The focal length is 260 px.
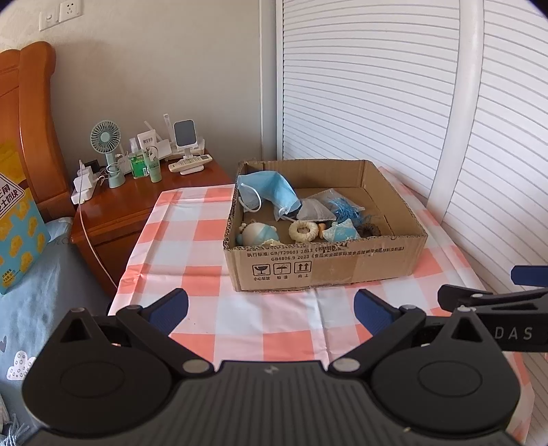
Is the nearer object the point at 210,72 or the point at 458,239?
the point at 458,239

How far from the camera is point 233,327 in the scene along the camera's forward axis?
289 millimetres

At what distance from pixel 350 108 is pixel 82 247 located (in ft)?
2.744

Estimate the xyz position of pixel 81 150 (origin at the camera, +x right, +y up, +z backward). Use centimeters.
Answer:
(-71.8, 30.5, -73.8)

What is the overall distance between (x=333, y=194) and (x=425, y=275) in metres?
0.220

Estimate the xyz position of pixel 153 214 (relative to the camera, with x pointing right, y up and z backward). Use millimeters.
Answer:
(-237, 32, -480)

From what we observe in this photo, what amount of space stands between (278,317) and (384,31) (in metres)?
0.656

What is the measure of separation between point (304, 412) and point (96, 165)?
3.121 ft

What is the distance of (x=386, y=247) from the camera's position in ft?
0.941

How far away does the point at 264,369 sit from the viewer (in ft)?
0.192

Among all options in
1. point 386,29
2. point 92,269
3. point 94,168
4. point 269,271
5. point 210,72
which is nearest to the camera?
point 269,271

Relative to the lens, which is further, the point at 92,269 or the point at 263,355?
the point at 92,269

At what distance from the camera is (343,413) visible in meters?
0.043

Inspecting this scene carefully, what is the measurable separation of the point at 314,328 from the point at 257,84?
0.981m

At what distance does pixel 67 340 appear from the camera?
0.061 metres

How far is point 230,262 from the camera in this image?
0.291 m

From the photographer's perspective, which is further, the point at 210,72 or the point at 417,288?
the point at 210,72

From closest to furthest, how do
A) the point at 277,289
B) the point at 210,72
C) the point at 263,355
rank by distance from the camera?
the point at 263,355, the point at 277,289, the point at 210,72

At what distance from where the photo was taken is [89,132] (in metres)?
0.724

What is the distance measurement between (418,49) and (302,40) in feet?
1.538

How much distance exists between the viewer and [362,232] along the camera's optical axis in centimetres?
36.6

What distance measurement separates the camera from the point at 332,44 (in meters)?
0.600

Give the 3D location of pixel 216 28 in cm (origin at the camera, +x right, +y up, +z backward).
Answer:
(-20.2, 76.2, -72.9)
